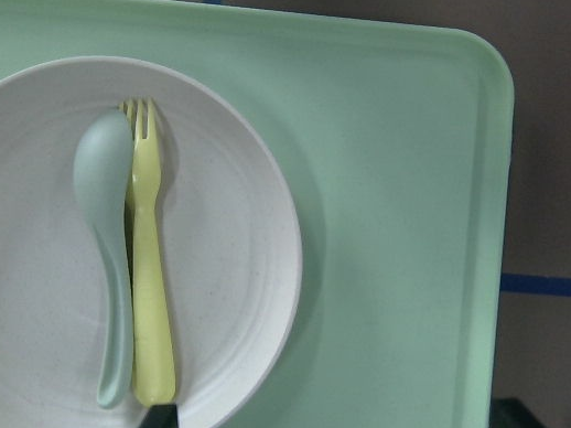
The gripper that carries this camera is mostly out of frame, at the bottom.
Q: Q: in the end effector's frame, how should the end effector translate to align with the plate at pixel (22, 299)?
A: 6.4 inches to the left, then 0.3 inches up
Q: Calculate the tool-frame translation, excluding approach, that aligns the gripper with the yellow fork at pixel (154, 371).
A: 3.4 inches to the left, then 1.1 inches down
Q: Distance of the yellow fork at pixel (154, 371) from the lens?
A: 10.6 inches
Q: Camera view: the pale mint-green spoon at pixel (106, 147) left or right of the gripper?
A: left
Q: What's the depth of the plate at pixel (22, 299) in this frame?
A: 11.0 inches
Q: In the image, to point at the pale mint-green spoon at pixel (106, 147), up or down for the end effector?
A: up
